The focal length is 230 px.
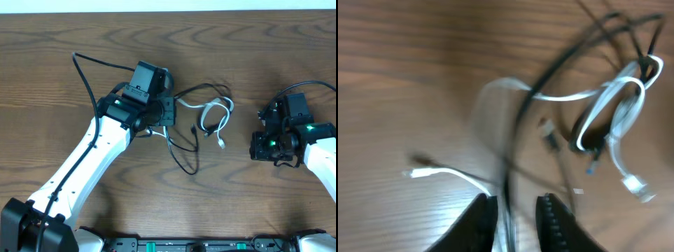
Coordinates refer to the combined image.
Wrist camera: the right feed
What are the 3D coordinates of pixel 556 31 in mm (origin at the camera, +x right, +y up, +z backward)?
(57, 106, -252)

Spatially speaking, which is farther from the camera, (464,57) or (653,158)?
(653,158)

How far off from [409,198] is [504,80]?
151 millimetres

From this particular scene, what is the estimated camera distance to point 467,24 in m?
0.231

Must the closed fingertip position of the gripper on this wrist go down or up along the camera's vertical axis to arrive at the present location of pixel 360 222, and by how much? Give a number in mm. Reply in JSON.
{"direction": "down", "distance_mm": 56}

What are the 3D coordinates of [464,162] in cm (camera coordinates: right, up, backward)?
(-4.2, -3.7, -23.4)

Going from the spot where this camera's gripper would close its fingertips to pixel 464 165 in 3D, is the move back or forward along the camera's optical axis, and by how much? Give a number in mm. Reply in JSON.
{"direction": "forward", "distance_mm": 139}

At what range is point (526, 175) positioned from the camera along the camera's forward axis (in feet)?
0.817

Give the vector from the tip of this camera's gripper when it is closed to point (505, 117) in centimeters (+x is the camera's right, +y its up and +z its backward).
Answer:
(-0.4, 4.2, -14.7)

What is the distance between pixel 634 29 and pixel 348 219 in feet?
1.227

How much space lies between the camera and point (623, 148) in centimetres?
27.5

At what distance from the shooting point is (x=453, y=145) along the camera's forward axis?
9.12 inches

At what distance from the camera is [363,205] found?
21.6cm

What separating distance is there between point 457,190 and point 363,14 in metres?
0.186

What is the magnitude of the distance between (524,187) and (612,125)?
13.2 cm

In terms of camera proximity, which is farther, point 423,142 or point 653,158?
point 653,158

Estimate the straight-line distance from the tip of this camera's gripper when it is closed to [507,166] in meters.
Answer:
0.149

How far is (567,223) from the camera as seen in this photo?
6.7cm

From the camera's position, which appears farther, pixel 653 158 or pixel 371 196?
pixel 653 158

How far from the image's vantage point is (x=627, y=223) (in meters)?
0.279

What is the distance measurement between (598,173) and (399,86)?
0.777 feet

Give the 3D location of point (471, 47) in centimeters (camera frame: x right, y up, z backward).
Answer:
(-3.5, 8.0, -23.2)

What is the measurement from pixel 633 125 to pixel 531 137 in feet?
0.449

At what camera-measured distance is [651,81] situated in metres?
0.283

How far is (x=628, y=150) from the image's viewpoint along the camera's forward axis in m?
0.277
